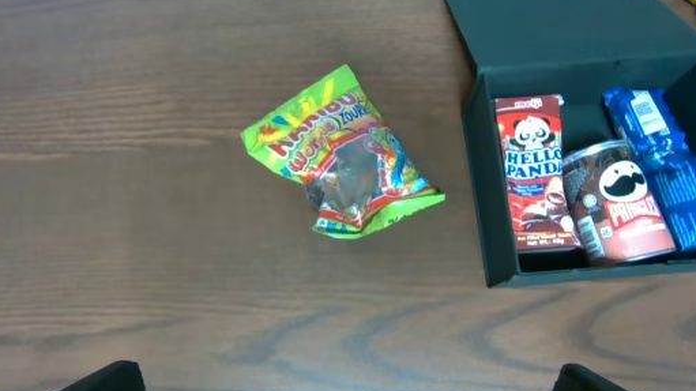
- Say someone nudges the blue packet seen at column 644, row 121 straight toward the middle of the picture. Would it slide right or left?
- left
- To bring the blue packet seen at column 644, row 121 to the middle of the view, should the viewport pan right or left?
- right
